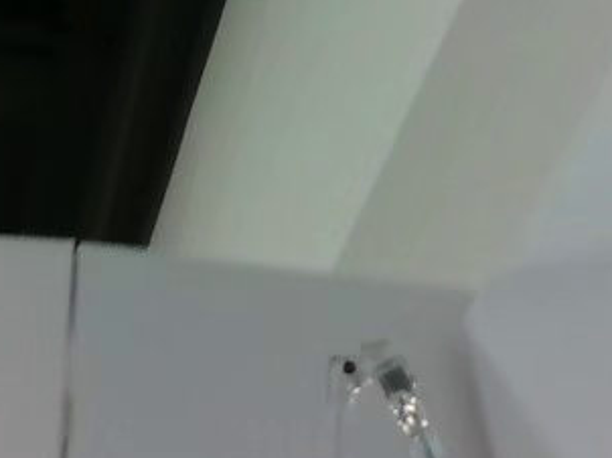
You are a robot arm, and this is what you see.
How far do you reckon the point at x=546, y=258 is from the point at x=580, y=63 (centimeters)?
26.6 cm
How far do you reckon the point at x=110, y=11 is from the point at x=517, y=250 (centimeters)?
201.3 cm
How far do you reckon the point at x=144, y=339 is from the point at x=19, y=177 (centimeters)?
229.8 cm
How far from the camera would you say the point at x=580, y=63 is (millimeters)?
1158 mm
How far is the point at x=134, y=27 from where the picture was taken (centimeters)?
277.8 cm
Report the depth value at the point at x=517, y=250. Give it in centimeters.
102.1 cm
